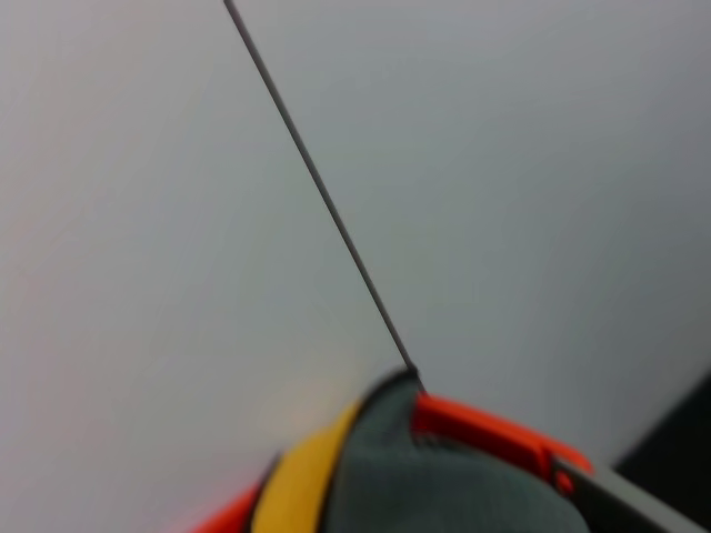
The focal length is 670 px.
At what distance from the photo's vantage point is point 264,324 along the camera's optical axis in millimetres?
375

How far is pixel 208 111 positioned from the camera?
0.353 metres

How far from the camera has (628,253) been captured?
1.719ft

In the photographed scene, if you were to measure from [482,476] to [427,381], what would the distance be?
0.207 metres

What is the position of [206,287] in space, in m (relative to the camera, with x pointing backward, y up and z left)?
(-0.357, -0.009, 0.075)

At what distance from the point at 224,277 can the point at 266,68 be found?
115mm

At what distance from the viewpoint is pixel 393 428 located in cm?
33.8

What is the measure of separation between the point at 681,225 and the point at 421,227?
0.250 metres

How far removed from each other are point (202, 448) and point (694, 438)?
0.400m

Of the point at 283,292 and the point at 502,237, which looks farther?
the point at 502,237

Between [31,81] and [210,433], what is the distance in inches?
7.66

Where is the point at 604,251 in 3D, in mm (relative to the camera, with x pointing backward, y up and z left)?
(-512, 14, -193)

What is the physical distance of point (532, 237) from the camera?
476 mm

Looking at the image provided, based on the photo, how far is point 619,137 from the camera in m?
0.498

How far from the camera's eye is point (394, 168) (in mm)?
413

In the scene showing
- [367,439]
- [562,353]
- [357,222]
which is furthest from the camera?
[562,353]

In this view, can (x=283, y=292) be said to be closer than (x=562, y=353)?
Yes

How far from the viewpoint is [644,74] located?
19.73 inches

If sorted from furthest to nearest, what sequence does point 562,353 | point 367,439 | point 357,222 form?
point 562,353, point 357,222, point 367,439

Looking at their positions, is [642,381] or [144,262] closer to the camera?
[144,262]

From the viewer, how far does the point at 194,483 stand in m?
0.361

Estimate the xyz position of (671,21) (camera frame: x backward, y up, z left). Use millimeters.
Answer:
(-506, 184, -240)

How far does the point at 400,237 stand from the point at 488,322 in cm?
9.6
